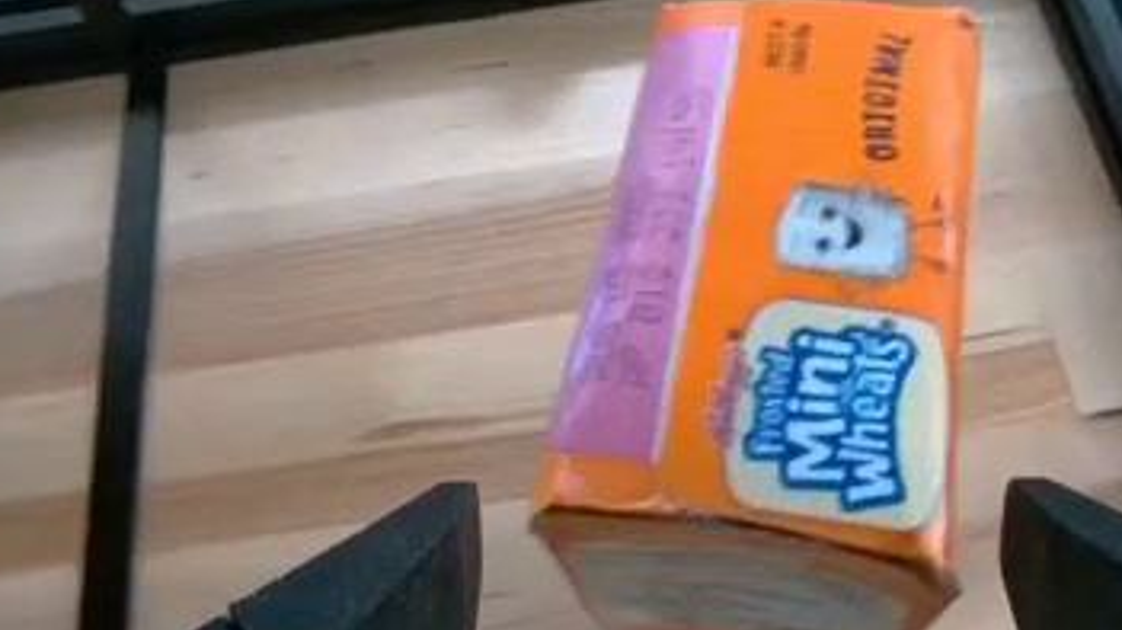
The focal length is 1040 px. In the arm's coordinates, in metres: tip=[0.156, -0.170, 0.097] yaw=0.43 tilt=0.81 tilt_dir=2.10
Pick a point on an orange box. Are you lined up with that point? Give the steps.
Orange box: at (746, 529)
Spot straight below the gripper: (755, 519)
Offset right in the image ≈ -0.001 m
Offset up in the image ≈ -0.004 m
Image right, in the arm's axes = (cos(yaw), sin(yaw)) = (cos(0.43), sin(0.43)) = (0.909, 0.417)
Image up, in the arm's axes = (-sin(yaw), cos(yaw)) = (-0.417, 0.909)
Move = offset right · image right + offset up · image up = -0.001 · (0.909, 0.417) + (-0.004) · (-0.417, 0.909) = (0.001, -0.004) m
Target = tip + move = (0.156, -0.170) + (0.001, -0.004) = (0.157, -0.174) m
Distance to move = √(0.001² + (-0.004)²) = 0.004 m
Lined up (within 0.02 m)? 0.004 < 0.02, so yes
